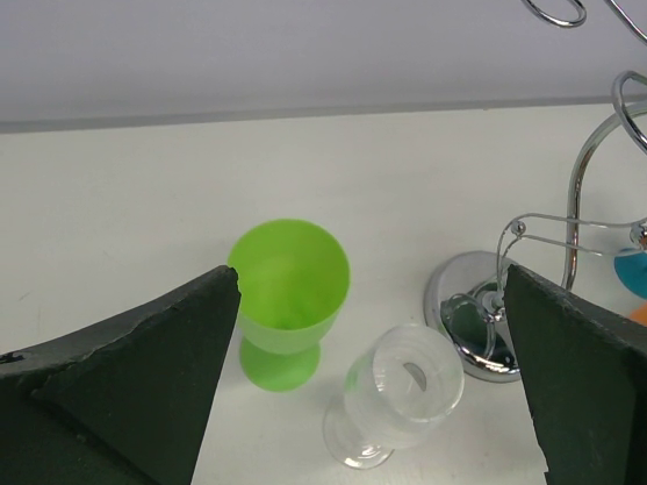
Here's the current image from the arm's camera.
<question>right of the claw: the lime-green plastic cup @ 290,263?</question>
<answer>no</answer>
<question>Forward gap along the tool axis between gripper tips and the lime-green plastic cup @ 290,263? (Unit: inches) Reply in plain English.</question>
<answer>Measured along the approach axis, the fingertips are short of the lime-green plastic cup @ 290,263 by 4.7 in.</answer>
